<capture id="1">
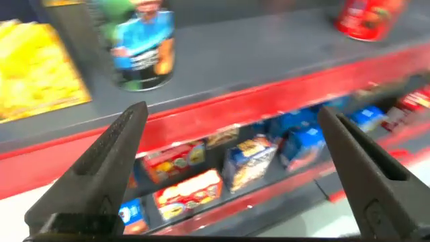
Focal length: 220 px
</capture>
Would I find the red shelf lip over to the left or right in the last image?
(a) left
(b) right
a
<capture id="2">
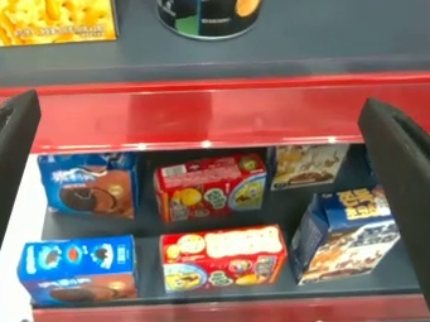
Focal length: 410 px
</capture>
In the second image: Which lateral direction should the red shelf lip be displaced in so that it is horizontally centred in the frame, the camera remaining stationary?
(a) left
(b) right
a
